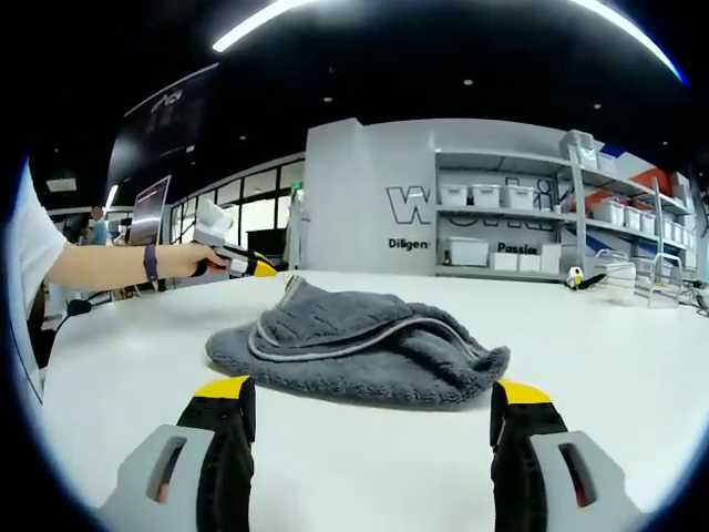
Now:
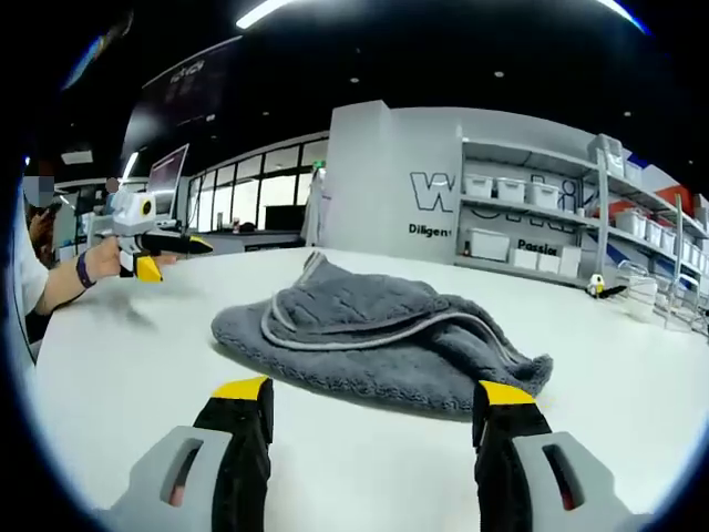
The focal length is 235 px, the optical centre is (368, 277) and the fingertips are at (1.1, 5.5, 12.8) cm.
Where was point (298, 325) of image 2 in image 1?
[280, 341]
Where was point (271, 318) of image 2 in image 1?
[257, 336]
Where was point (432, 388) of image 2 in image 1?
[396, 383]
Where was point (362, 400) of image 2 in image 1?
[336, 398]
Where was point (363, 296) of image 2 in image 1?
[336, 311]
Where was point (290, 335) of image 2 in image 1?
[274, 349]
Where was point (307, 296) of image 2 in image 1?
[286, 315]
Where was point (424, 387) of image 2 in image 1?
[389, 383]
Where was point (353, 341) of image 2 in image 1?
[329, 351]
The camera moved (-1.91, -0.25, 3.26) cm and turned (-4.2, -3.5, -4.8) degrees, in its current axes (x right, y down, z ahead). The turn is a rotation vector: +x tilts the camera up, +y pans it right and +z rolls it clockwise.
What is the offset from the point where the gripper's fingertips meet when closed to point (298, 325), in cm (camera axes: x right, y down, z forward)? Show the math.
Same point in image 1: (280, 341)
Lens distortion: too large to triangulate
Estimated depth ≈ 23.3 cm
Right of the camera ≈ -7.3 cm
Down from the camera ≈ 5.0 cm
From the fingertips = (right, down, depth) − fingertips = (-7.3, 5.0, 23.3) − (1.1, 5.5, 12.8) = (-8.4, -0.5, 10.5) cm
Between the fingers? no
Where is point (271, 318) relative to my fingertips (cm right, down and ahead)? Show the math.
Same point in image 1: (257, 336)
Lens distortion: too large to triangulate
Estimated depth ≈ 22.8 cm
Right of the camera ≈ -10.1 cm
Down from the camera ≈ 4.3 cm
From the fingertips = (right, down, depth) − fingertips = (-10.1, 4.3, 22.8) − (1.1, 5.5, 12.8) = (-11.2, -1.2, 10.0) cm
Between the fingers? no
